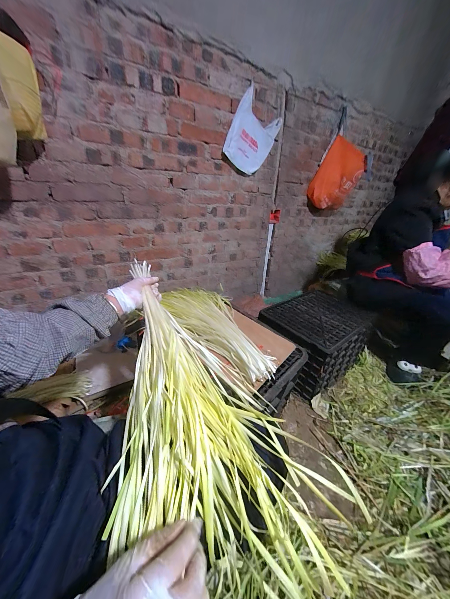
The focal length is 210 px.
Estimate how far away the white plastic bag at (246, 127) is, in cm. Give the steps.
Edge pixels: (253, 83), (223, 153)
True span ≈ 38.8 cm
Span in the image = √((253 − 223)² + (153 − 83)²) = 76 px
Distance from the camera = focal length × true span ÷ span in the image = 210 × 38.8 ÷ 76 = 107.2 cm
